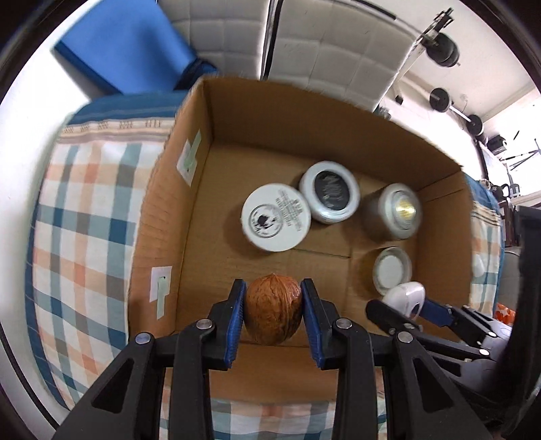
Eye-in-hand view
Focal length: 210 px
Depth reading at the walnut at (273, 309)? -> The walnut at (273, 309) sits about 9cm away.
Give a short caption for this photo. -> Gripper holding a walnut over an open cardboard box
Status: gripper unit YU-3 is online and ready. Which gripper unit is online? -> YU-3
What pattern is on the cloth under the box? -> Plaid checks
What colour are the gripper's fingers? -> Dark blue and black
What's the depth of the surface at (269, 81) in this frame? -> 15cm.
